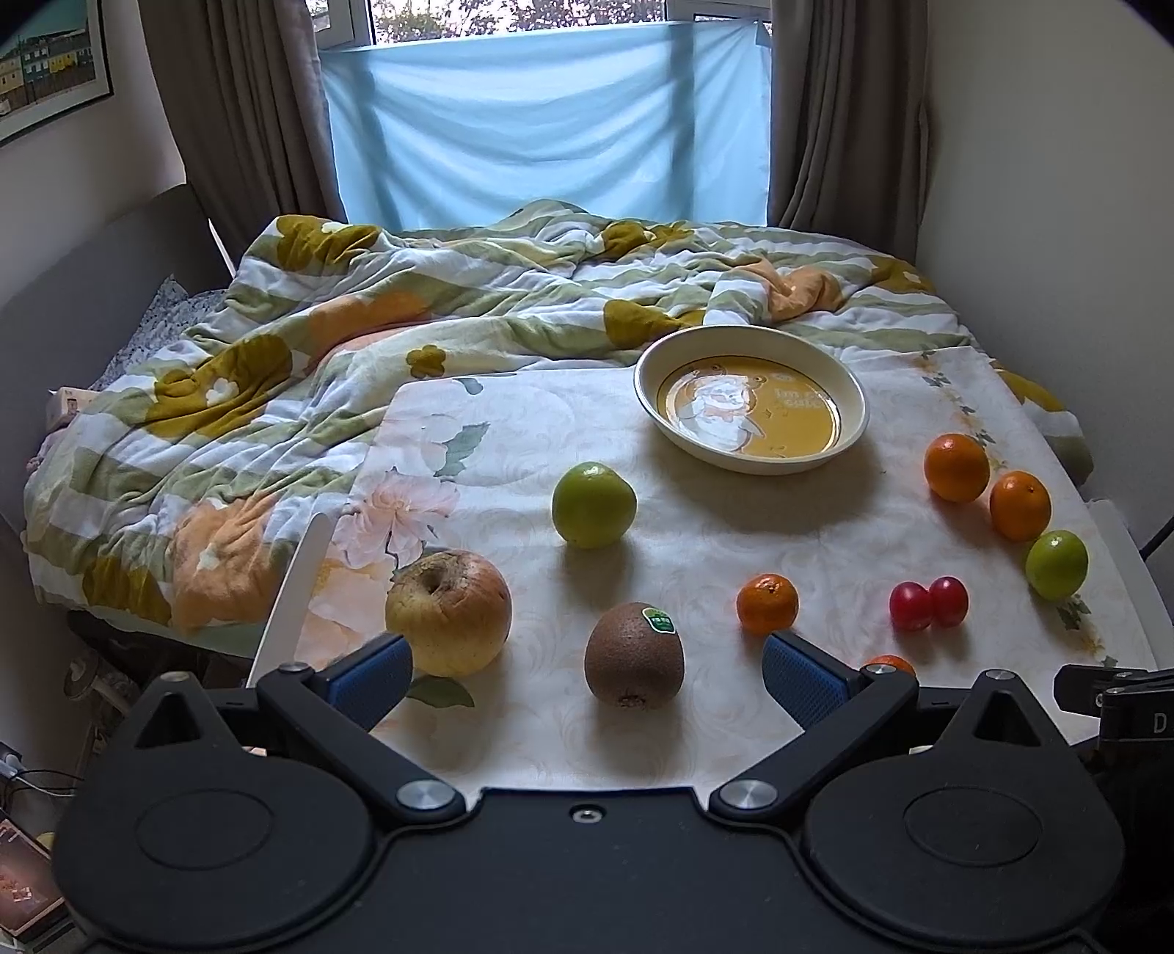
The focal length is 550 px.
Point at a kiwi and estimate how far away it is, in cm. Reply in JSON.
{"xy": [633, 660], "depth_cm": 26.4}
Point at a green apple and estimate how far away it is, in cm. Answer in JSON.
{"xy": [593, 505], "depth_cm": 33.4}
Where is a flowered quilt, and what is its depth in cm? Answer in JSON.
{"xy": [169, 511], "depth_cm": 67.0}
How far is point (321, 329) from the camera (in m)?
0.881
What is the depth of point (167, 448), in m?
0.716
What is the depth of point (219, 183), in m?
1.101
